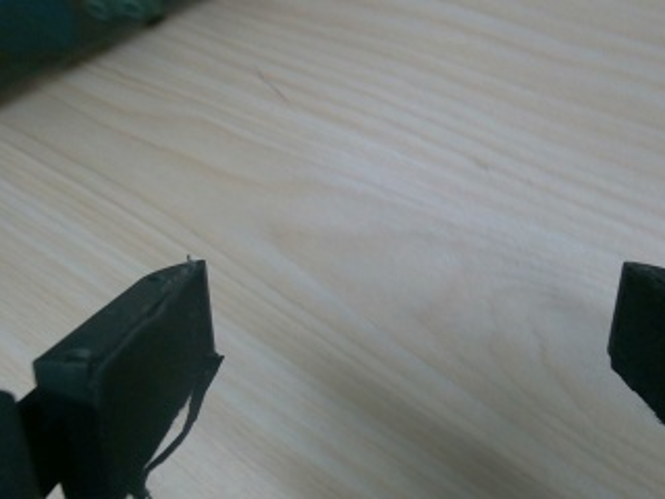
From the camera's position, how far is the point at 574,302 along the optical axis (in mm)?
131

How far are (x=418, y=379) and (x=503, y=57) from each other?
0.128m

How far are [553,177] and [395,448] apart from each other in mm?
101

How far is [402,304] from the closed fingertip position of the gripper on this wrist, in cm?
3.1

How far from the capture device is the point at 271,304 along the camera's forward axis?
0.148m

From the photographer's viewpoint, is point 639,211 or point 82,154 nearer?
point 639,211

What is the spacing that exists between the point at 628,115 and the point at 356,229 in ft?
0.348

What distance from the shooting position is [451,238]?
0.479ft

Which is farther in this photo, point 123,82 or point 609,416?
point 123,82

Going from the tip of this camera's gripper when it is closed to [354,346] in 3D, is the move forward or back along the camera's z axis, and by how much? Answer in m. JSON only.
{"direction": "forward", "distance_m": 0.027}

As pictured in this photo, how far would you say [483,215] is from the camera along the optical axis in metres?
0.147

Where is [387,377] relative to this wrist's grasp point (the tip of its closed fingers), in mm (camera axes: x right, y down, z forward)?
(-2, 31, 21)

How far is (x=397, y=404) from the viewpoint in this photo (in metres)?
0.129

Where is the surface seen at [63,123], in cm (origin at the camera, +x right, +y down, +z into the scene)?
(-11.1, -5.2, 19.7)

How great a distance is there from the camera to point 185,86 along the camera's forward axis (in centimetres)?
19.3

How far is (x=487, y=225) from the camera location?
0.477ft

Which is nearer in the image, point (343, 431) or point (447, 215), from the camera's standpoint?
point (343, 431)

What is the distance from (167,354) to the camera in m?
0.077

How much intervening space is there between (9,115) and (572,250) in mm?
231

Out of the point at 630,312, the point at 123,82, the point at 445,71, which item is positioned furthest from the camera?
the point at 123,82

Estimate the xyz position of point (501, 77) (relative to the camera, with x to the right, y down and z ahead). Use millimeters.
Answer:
(65, -66, 168)

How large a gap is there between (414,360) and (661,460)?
0.070 meters

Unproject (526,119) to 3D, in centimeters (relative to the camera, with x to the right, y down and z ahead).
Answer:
(7.1, -4.7, 15.9)

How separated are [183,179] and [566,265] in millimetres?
138

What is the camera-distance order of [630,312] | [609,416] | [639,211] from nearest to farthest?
[630,312] < [609,416] < [639,211]

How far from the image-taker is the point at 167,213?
0.170 m

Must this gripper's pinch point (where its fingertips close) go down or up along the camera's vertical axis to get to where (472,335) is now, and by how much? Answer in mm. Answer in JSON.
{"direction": "down", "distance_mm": 20}
